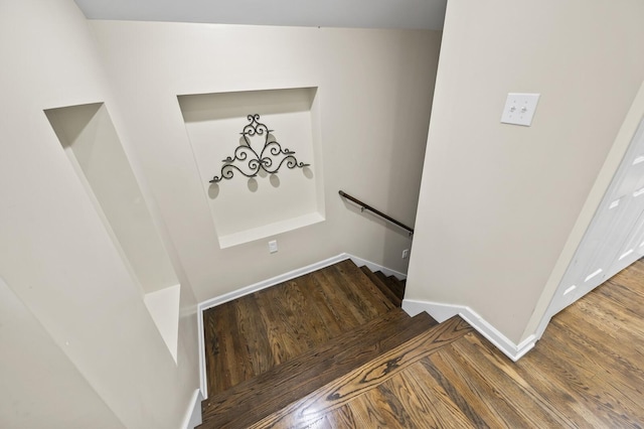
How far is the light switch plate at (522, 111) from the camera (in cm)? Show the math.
Opposite edges: (500, 122), (539, 94)
True size ≈ 18.4 cm
Size in the image = sqrt((539 - 500)^2 + (122 - 94)^2) = 48 px
Focal length ≈ 260 px
Distance = focal length * true size / size in the image = 260 * 18.4 / 48 = 99.7 cm
